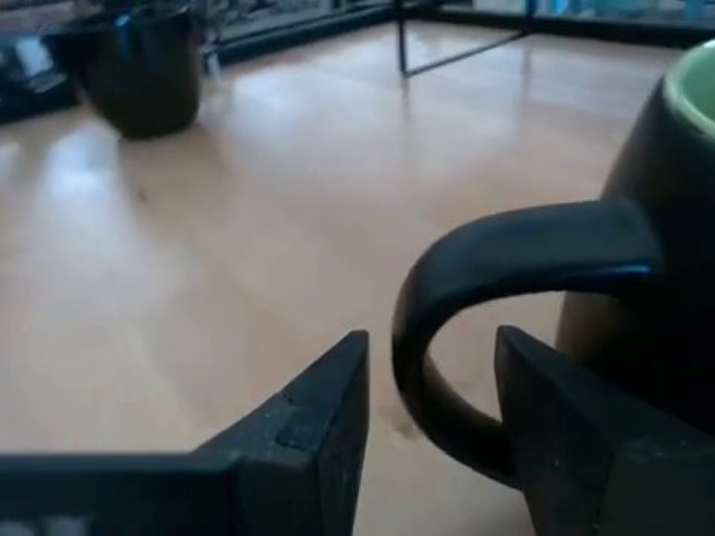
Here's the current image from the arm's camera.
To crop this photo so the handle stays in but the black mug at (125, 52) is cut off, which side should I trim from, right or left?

left

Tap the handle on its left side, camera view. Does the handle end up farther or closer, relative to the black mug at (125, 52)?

farther

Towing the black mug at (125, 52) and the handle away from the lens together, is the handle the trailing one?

yes

